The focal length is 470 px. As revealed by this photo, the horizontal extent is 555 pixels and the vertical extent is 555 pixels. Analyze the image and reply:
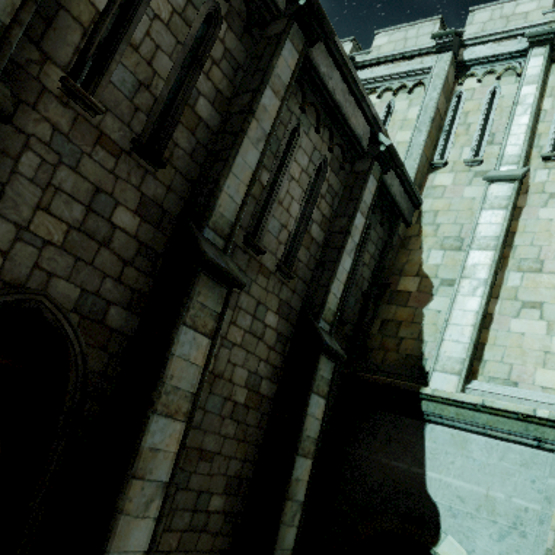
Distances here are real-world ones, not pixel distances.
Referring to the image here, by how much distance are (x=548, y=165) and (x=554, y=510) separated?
800cm

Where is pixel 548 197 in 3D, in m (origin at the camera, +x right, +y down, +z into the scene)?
(6.34, -1.85, 10.54)

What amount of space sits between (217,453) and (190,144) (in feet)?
15.4

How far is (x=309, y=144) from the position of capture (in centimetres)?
922

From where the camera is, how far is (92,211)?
236 inches

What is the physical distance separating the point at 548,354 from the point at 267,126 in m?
6.77

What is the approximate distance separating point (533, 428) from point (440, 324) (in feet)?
10.6

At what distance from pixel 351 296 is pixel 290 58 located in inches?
196

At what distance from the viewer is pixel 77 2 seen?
5.93 metres

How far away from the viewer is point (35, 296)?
17.8ft

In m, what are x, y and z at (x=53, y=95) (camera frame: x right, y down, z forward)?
(-2.36, -1.90, 5.73)

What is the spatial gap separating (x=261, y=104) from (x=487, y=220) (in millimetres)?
6014

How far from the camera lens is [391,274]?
38.8 feet

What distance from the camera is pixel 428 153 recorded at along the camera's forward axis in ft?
42.9

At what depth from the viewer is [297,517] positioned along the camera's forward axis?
7.77 metres

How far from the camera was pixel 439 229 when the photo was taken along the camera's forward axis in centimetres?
1177

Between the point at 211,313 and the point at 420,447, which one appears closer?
the point at 211,313

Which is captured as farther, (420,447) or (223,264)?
(420,447)

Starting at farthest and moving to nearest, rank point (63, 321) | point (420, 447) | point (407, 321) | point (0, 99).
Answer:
point (407, 321), point (420, 447), point (63, 321), point (0, 99)

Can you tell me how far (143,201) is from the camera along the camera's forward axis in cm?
657

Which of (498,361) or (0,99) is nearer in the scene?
(0,99)

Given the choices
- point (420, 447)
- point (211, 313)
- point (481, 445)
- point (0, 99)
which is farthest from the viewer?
point (420, 447)

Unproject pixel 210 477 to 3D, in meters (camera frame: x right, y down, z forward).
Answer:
(-1.06, 3.21, 7.27)
